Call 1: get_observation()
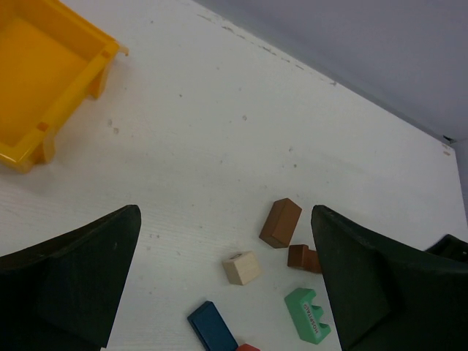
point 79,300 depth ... 8.9 cm
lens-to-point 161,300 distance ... 30.3 cm
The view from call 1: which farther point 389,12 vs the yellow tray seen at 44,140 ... point 389,12
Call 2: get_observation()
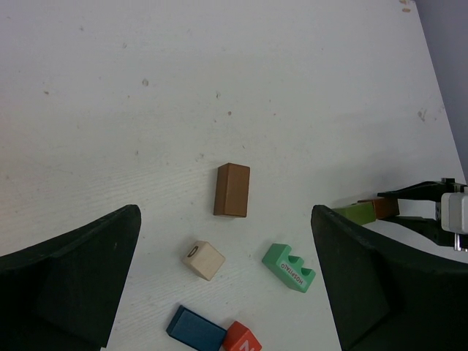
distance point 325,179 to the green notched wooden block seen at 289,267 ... 15.6 cm
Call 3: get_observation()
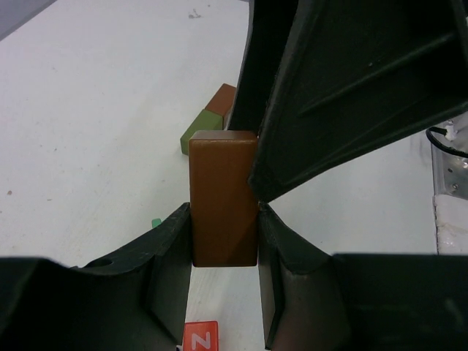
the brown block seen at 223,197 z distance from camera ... 12.5 cm
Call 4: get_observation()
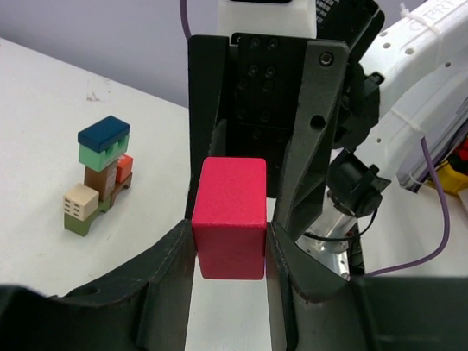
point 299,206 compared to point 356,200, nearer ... point 299,206
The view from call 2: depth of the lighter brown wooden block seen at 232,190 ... 32.9 cm
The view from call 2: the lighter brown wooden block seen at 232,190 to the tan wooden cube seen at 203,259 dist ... 8.2 cm
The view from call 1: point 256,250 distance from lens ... 37.5 cm
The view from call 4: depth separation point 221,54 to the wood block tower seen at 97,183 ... 24.1 cm
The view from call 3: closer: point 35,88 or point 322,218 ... point 322,218
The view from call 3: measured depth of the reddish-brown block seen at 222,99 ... 39.3 cm
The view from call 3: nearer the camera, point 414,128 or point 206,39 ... point 414,128
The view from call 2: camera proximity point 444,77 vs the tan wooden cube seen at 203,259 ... the tan wooden cube seen at 203,259
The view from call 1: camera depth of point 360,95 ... 61.4 cm
